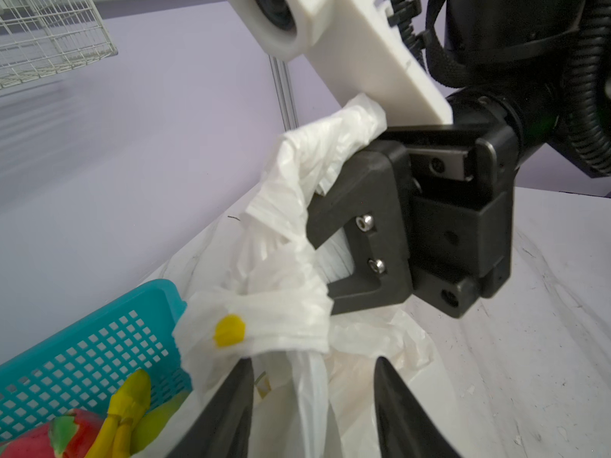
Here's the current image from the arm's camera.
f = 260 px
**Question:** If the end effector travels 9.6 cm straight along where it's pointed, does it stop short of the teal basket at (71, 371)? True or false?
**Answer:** True.

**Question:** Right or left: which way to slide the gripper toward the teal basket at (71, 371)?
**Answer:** left

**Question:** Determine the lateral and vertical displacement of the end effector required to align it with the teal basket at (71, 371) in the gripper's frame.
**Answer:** Left 26.9 cm, down 17.6 cm.

